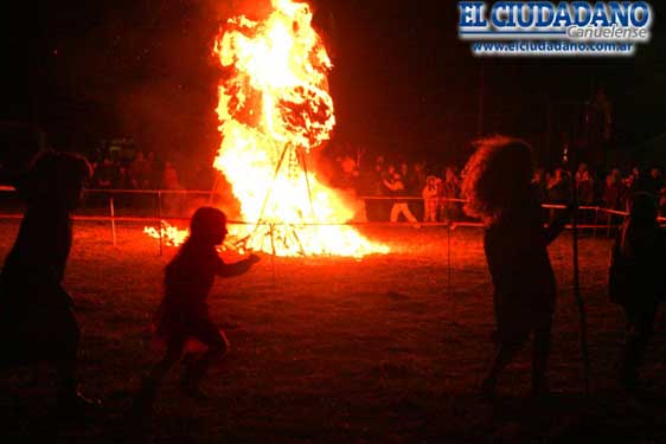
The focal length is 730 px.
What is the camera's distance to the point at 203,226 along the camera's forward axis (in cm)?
539

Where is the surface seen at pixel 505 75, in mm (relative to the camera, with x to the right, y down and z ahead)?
(6417, -5469, 27225)

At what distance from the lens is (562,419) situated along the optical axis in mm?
5268

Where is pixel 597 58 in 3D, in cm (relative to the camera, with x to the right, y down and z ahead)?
(1020, -630, 2819)

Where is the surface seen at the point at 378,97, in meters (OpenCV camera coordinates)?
(1.68, -4.58, 26.86)

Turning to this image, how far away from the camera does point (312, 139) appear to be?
1372cm

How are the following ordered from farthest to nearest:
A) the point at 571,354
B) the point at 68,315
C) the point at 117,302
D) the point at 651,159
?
1. the point at 651,159
2. the point at 117,302
3. the point at 571,354
4. the point at 68,315

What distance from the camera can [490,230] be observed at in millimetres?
5526

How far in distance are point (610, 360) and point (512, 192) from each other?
240 centimetres

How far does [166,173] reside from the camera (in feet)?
61.1

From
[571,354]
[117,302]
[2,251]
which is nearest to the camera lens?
[571,354]

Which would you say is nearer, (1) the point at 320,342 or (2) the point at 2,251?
(1) the point at 320,342

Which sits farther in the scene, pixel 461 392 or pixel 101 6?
pixel 101 6

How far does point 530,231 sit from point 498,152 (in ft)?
2.11

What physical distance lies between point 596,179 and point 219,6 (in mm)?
10740

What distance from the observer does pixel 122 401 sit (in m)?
5.52

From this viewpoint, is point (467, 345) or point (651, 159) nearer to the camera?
point (467, 345)

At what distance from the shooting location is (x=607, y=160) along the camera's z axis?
2655cm

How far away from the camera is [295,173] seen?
46.5 ft

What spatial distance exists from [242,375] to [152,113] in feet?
62.1

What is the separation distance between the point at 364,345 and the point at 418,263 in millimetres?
6001

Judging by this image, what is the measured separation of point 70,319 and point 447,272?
25.8 feet

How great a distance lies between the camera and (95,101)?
22.2 meters
